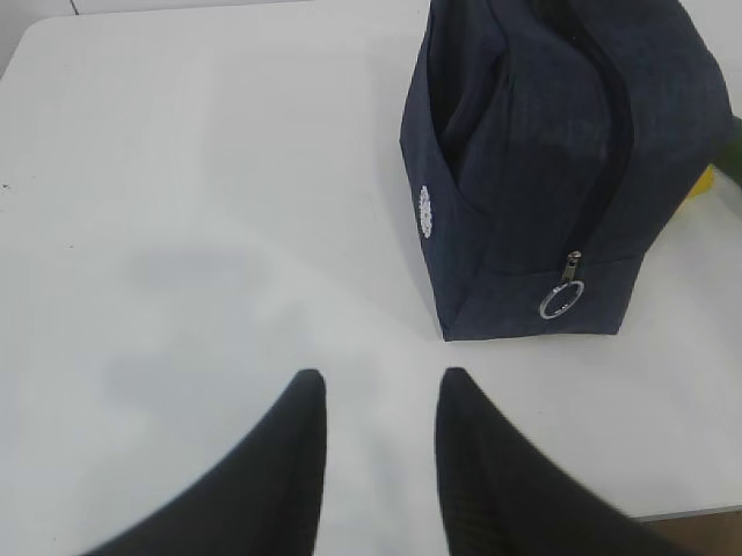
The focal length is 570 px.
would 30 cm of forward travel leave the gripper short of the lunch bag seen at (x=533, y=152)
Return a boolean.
False
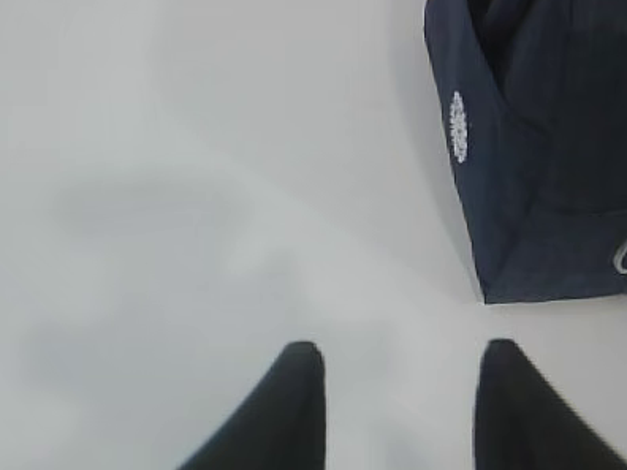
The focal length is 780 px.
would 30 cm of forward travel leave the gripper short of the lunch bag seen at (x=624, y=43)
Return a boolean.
False
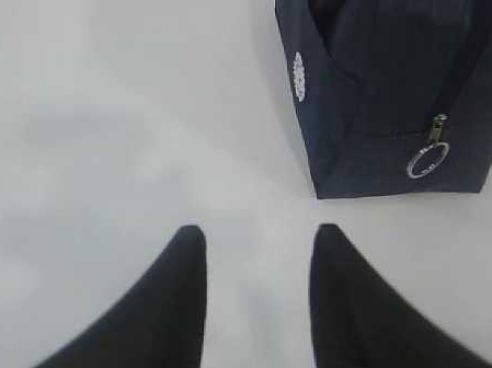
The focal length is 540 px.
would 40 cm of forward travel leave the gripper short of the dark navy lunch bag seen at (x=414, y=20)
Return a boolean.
False
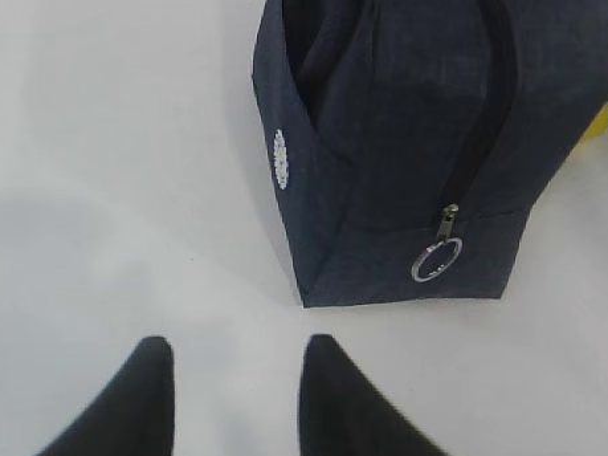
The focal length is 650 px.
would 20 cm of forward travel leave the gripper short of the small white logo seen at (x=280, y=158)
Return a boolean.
True
